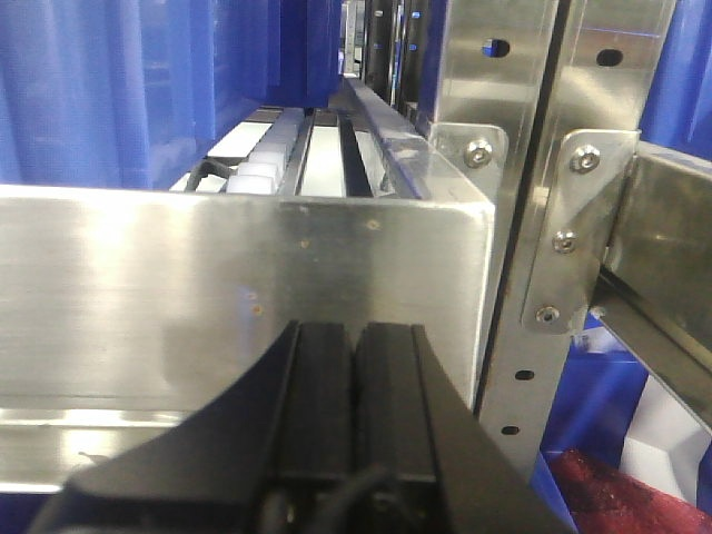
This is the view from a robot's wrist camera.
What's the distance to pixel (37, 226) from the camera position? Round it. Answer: 15cm
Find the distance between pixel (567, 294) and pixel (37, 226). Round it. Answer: 28cm
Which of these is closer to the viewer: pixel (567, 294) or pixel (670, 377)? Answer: Pixel (670, 377)
